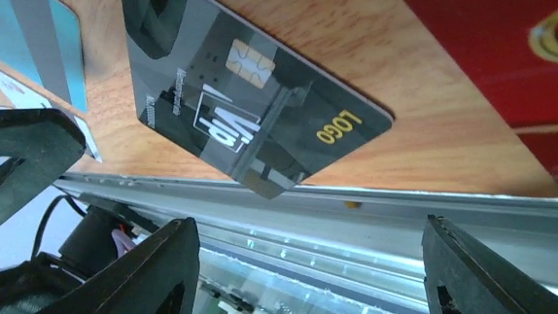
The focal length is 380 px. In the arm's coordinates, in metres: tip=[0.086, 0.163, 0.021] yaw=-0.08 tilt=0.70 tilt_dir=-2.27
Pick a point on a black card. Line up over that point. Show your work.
Black card: at (221, 87)
Where the gripper would land: (334, 187)
Gap right in the image: about -0.028 m
Gap up in the image: about 0.030 m
Image right, in the arm's axes = (cos(yaw), sin(yaw)) = (cos(-0.08), sin(-0.08)) = (0.997, -0.080)
Image up, in the arm's axes = (-sin(yaw), cos(yaw)) = (0.080, 0.997)
Move = gap right * image right + gap up * image up = -0.028 * (0.997, -0.080) + 0.030 * (0.080, 0.997) = (-0.026, 0.032) m
Goal = tip + move = (0.086, 0.163) + (-0.026, 0.032) = (0.060, 0.195) m
Distance to move = sqrt((-0.026)^2 + 0.032^2) = 0.041 m
Already lined up (within 0.02 m)? 0.041 >= 0.02, so no
